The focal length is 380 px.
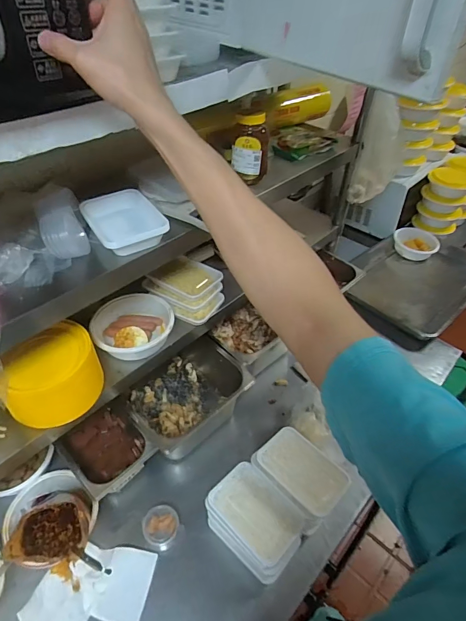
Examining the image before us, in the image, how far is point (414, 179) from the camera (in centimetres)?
155.2

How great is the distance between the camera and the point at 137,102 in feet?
1.141

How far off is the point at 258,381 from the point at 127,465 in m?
0.388

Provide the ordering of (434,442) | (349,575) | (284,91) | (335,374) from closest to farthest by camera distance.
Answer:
(434,442), (335,374), (284,91), (349,575)

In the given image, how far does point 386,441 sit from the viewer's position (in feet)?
0.890

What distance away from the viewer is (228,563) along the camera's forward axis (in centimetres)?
74.9

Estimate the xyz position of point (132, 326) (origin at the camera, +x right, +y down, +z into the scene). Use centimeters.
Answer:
(-21.8, 3.5, 82.3)

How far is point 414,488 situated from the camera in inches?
9.91

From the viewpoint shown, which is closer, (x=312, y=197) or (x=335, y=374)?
(x=335, y=374)

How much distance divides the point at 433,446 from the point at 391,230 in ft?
4.960

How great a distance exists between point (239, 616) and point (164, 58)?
0.920 m

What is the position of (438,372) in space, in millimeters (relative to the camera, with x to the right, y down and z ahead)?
(621, 187, 1150)

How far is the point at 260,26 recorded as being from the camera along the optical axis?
1.984ft

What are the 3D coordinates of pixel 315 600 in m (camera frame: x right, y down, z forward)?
(0.173, 0.609, 0.799)

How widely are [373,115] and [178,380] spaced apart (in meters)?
0.868

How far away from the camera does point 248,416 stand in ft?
3.251

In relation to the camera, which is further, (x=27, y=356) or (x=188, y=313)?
(x=188, y=313)

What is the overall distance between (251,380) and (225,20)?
27.51 inches

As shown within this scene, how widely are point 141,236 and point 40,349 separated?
283mm

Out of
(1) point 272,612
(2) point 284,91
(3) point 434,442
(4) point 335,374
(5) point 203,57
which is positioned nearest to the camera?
(3) point 434,442

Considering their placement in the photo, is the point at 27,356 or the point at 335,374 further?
the point at 27,356

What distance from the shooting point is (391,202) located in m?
1.517

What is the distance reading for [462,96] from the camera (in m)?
1.497
